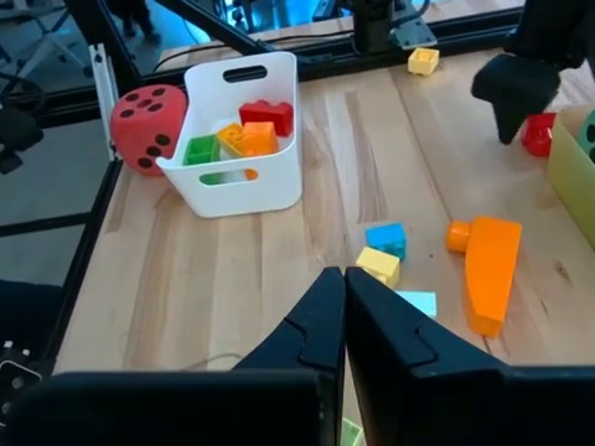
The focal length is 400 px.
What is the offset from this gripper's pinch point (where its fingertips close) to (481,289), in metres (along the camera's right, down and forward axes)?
(0.126, 0.032, 0.192)

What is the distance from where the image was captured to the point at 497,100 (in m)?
0.330

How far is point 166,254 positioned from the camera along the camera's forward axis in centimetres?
41.8

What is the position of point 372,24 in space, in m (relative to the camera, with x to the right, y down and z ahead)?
(0.102, -0.268, 0.536)

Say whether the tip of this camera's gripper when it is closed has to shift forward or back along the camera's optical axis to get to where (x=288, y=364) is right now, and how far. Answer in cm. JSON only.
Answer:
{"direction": "back", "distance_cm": 4.9}

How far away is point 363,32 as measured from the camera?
54.7 cm

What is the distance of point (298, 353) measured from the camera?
0.062 metres

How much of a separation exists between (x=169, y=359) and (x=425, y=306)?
0.215 meters

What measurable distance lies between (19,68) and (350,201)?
311.6cm

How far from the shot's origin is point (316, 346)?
65 millimetres

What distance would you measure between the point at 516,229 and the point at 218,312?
26.5 centimetres

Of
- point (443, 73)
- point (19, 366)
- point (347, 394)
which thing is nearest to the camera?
point (347, 394)

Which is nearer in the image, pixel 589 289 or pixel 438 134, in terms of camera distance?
pixel 589 289

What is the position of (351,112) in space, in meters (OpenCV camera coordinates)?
(0.071, -0.144, 0.522)

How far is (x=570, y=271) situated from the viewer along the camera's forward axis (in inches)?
12.97

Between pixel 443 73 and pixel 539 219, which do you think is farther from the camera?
pixel 443 73

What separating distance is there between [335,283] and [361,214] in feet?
1.049

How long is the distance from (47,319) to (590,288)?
0.490m

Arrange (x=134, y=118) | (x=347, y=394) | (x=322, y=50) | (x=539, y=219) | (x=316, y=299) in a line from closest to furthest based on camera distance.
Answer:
(x=316, y=299) < (x=347, y=394) < (x=539, y=219) < (x=134, y=118) < (x=322, y=50)

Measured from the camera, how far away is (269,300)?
14.29 inches

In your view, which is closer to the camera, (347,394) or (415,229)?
(347,394)

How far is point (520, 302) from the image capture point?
1.053 feet

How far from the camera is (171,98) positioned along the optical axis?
18.39 inches

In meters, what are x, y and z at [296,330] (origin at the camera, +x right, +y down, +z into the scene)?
(0.000, 0.019, 0.071)

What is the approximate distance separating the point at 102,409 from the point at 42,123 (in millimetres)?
718

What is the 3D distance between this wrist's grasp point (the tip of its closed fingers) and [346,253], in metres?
0.275

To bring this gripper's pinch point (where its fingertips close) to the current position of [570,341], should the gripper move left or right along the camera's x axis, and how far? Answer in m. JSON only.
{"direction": "right", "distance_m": 0.192}
